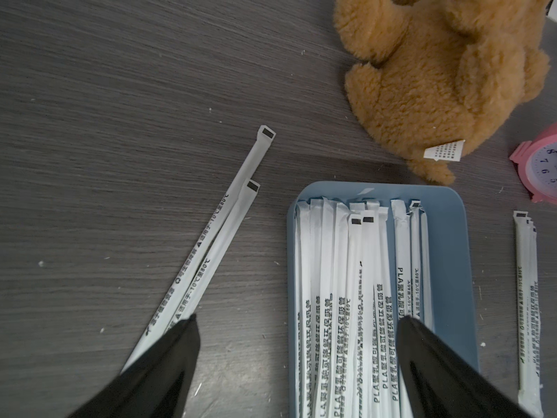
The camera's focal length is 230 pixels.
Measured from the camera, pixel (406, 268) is 23.9 cm away.
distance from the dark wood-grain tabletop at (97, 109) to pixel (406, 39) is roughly 26.5 cm
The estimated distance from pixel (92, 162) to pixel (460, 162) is 39.3 cm.
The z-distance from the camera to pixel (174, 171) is 19.6 cm.
